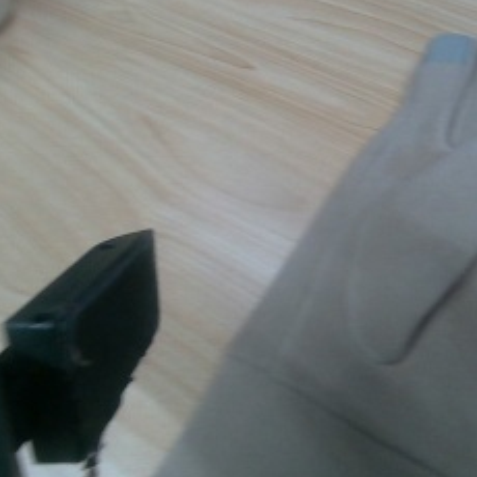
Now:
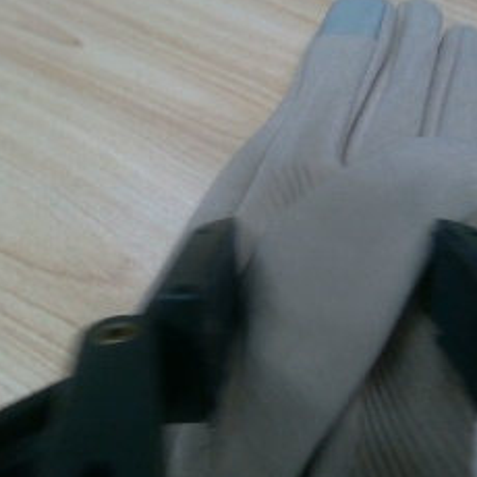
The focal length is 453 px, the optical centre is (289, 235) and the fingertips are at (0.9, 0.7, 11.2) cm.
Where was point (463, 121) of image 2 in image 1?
out of view
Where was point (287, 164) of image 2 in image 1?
[411, 146]
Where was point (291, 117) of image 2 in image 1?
[410, 116]
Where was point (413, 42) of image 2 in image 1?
out of view
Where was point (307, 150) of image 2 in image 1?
[425, 137]
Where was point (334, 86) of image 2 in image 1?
[439, 95]
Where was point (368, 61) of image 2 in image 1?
[459, 79]
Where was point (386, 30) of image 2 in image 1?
[470, 58]
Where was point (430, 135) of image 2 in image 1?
out of view
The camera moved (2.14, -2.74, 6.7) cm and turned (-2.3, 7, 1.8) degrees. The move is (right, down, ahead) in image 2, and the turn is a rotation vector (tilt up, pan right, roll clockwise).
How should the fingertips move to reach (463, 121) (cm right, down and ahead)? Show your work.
In image 1: out of view, so can't triangulate
Estimated depth: about 11.4 cm
Right of the camera = (x - centre x) * depth / focal length = (463 - 289) * 11.4 / 453 = 4.4 cm
Down from the camera = (y - centre y) * depth / focal length = (121 - 235) * 11.4 / 453 = -2.9 cm
From the fingertips = (right, down, depth) - fingertips = (4.4, -2.9, 11.4) - (0.9, 0.7, 11.2) = (3.5, -3.6, 0.2) cm
Between the fingers? no
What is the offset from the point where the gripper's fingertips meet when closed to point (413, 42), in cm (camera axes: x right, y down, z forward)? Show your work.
In image 1: out of view, so can't triangulate
Estimated depth: about 13.3 cm
Right of the camera = (x - centre x) * depth / focal length = (413 - 289) * 13.3 / 453 = 3.6 cm
Down from the camera = (y - centre y) * depth / focal length = (42 - 235) * 13.3 / 453 = -5.7 cm
From the fingertips = (right, down, depth) - fingertips = (3.6, -5.7, 13.3) - (0.9, 0.7, 11.2) = (2.7, -6.4, 2.1) cm
Between the fingers? no
